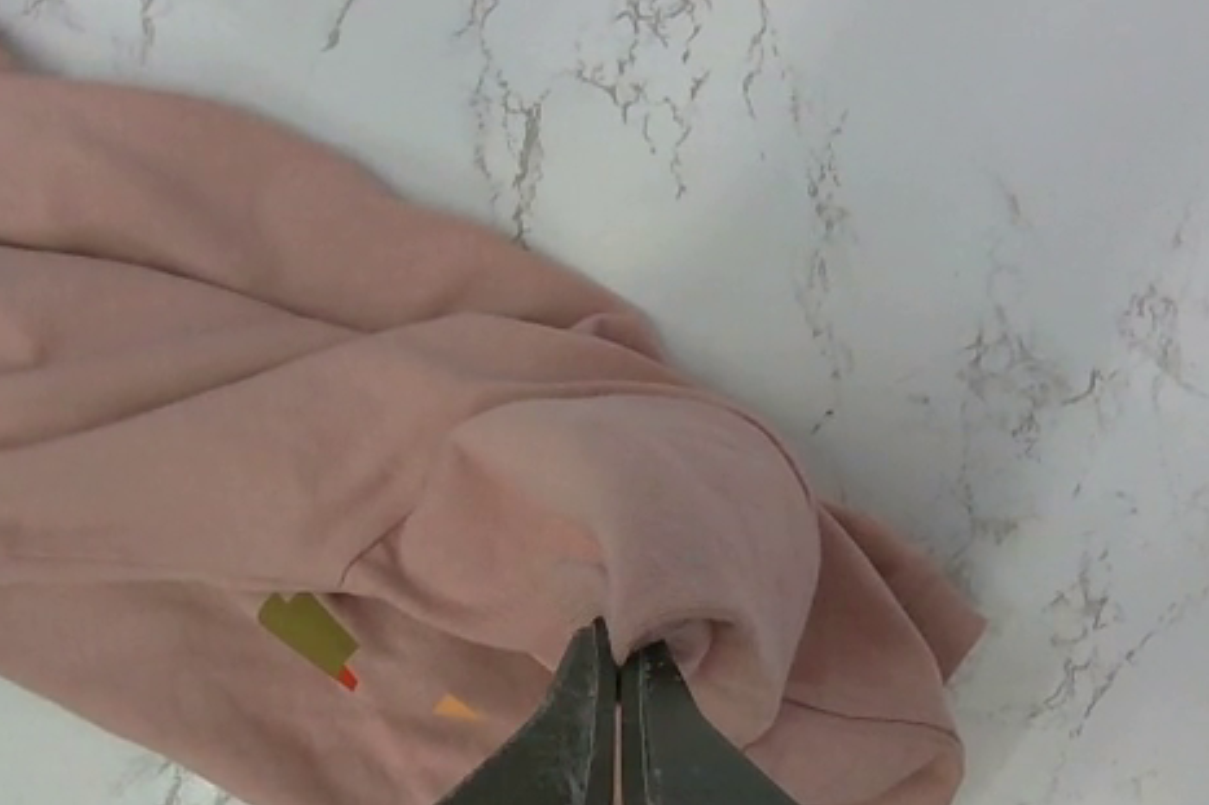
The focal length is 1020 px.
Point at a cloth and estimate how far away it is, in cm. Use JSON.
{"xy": [267, 464], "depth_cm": 28.9}
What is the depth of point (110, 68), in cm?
34.2
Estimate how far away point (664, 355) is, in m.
0.319
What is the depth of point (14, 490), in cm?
30.6
